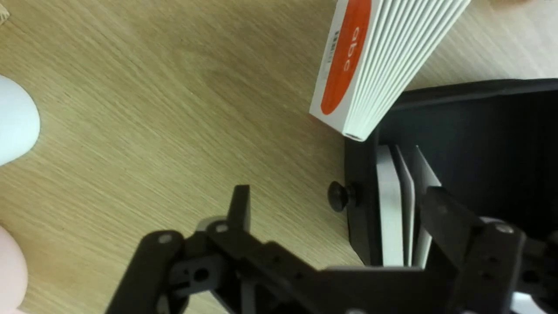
depth gap the surface at 474,83 vs the surface at 398,250:
5.5 centimetres
estimated depth of the small black knob at 338,196:
24.3 centimetres
the surface at 32,247 distance to camera:
27.1 centimetres
sensor-to-surface at 277,207 distance:
28.0 centimetres
measured distance the surface at 444,155 to the small black knob at 338,196:
11.0 centimetres
depth of the surface at 113,92:
24.5 centimetres
